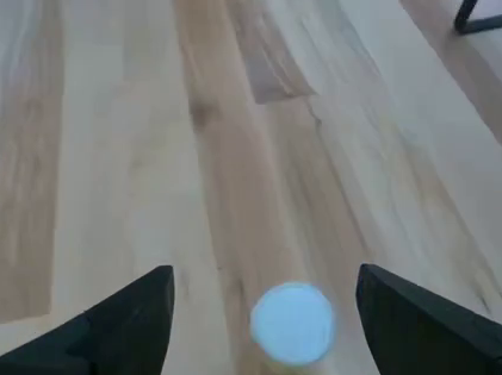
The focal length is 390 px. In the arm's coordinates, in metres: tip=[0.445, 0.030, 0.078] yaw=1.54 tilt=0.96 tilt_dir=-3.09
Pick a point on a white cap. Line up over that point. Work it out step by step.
White cap: at (291, 314)
Spot straight below the gripper: (270, 305)
Offset right in the image ≈ 0.007 m
Offset up in the image ≈ -0.003 m
Image right, in the arm's axes = (cos(yaw), sin(yaw)) = (cos(1.54), sin(1.54)) = (0.031, 1.000)
Image up, in the arm's axes = (-sin(yaw), cos(yaw)) = (-1.000, 0.031)
Move = offset right * image right + offset up * image up = 0.007 * (0.031, 1.000) + (-0.003) * (-1.000, 0.031) = (0.003, 0.007) m
Goal = tip + move = (0.445, 0.030) + (0.003, 0.007) = (0.448, 0.037) m
Length of the move = sqrt(0.003^2 + 0.007^2) = 0.008 m
Lined up already (within 0.02 m)? 0.008 < 0.02, so yes
